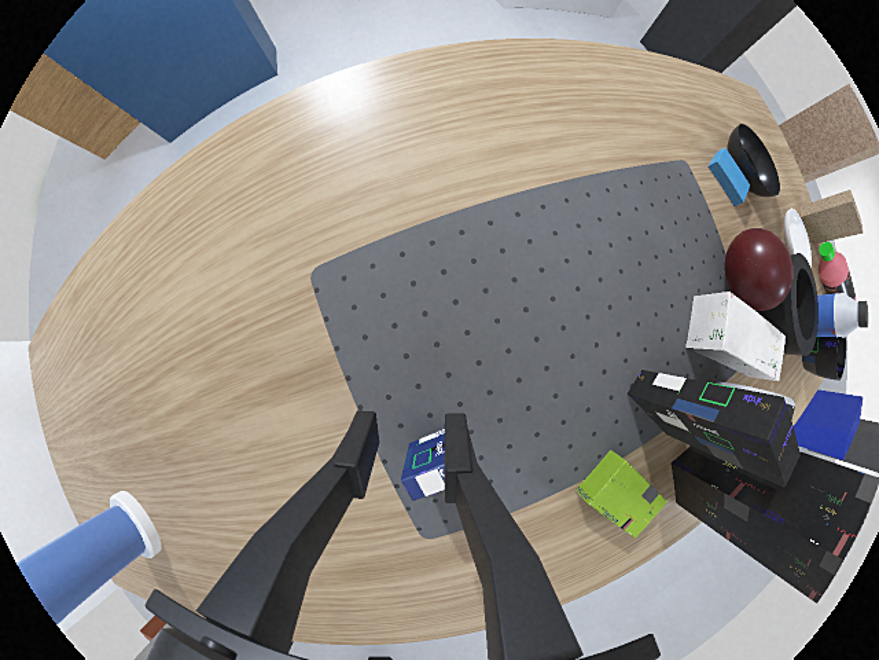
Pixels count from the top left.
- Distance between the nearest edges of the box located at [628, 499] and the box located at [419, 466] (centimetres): 10 centimetres
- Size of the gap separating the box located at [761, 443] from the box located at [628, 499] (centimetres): 4 centimetres
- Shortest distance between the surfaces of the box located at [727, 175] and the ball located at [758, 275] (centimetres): 5 centimetres
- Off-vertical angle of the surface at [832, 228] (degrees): 0°
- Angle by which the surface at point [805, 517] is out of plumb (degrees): 0°
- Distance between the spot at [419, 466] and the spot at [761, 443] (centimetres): 17 centimetres
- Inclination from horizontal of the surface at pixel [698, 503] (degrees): 90°
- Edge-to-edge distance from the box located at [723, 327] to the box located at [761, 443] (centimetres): 4 centimetres
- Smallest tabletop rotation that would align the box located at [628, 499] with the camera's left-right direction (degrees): 41°
